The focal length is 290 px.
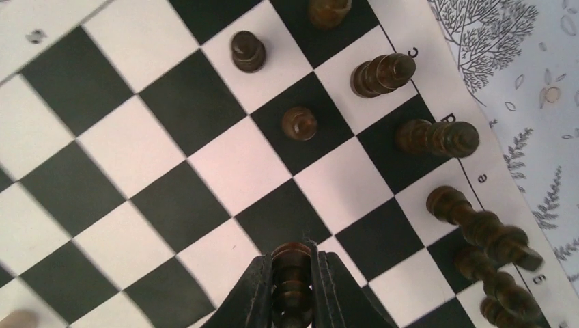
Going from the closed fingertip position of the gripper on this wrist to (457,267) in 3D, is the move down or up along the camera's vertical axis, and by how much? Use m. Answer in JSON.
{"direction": "down", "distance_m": 0.021}

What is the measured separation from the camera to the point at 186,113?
0.138 metres

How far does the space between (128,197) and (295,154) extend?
0.086m

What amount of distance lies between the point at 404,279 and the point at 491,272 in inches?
1.63

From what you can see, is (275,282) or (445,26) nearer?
(275,282)

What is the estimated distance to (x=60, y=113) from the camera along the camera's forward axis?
0.135m

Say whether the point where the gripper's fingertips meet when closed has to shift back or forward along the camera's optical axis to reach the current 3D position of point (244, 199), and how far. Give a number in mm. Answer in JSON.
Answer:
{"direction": "forward", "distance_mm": 52}

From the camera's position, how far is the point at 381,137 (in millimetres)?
144

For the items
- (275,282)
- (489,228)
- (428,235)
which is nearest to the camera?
(275,282)

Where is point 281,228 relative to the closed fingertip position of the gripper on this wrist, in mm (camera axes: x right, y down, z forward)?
(-7, -2, 56)

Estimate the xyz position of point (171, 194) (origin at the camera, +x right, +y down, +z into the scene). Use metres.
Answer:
(-0.059, 0.014, 0.145)

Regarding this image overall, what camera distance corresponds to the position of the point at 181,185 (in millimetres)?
145

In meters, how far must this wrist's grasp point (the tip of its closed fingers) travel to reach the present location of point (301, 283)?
0.023

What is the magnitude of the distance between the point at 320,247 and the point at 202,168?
7.3 cm

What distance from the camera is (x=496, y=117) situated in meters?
0.146

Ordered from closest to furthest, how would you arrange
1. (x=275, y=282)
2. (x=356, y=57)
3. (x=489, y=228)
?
(x=275, y=282) → (x=489, y=228) → (x=356, y=57)

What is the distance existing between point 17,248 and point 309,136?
15.9 cm

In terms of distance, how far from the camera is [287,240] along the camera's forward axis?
6.03 inches

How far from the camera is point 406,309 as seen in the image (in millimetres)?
166

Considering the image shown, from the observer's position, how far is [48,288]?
0.502 feet

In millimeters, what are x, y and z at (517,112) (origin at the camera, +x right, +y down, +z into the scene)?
(114, -27, 146)

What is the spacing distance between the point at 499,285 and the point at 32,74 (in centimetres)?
23.3

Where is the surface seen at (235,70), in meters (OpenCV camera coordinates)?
(-0.026, -0.044, 0.135)

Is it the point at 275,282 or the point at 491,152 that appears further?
the point at 491,152

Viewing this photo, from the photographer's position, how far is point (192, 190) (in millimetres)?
146

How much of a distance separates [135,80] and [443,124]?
0.133 m

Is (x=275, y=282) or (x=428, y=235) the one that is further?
(x=428, y=235)
